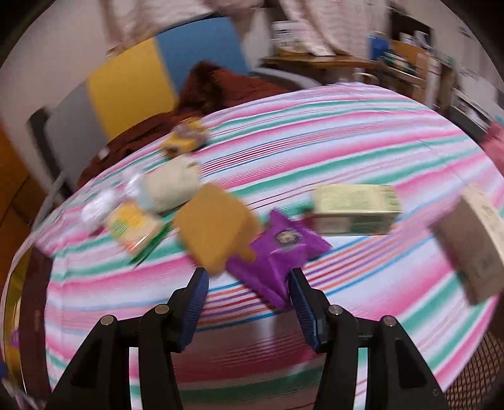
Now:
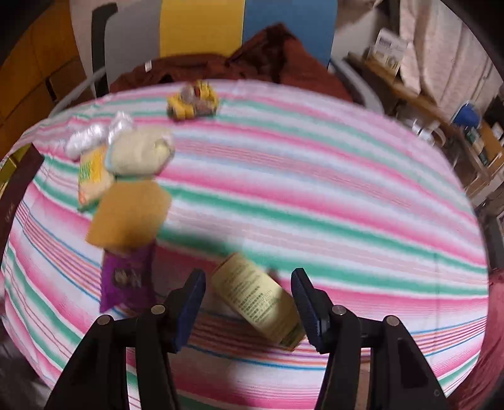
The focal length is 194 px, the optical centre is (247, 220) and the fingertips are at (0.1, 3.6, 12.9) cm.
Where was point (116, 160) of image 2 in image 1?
[155, 196]
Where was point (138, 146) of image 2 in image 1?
[172, 174]
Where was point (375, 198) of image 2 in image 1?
[362, 133]
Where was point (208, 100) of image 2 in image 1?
[201, 130]
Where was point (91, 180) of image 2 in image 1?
[133, 229]
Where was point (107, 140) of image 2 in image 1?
[126, 195]
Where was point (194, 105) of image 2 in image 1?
[193, 137]
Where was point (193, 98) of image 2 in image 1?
[191, 131]
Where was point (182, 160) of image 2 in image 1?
[213, 177]
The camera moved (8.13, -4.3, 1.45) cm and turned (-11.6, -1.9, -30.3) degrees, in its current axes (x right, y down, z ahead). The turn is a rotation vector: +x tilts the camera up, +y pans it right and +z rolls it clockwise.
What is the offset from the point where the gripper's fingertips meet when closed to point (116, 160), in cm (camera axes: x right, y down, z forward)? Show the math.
Same point in image 1: (155, 196)
Lens distortion: too large to triangulate
Depth ≈ 16.4 cm
Right of the camera ≈ -13.9 cm
Down from the camera ≈ -6.3 cm
Offset = (right, down, depth) - fingertips = (-13.9, -6.3, 16.4) - (0.1, 3.6, 12.9) = (-14.0, -9.9, 3.5) cm
Between the fingers? no
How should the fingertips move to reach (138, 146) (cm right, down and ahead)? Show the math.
Same point in image 1: (172, 174)
Lens distortion: too large to triangulate
Depth ≈ 16.5 cm
Right of the camera ≈ -11.1 cm
Down from the camera ≈ -7.6 cm
Offset = (right, down, depth) - fingertips = (-11.1, -7.6, 16.5) - (0.1, 3.6, 12.9) = (-11.2, -11.2, 3.6) cm
Between the fingers? no
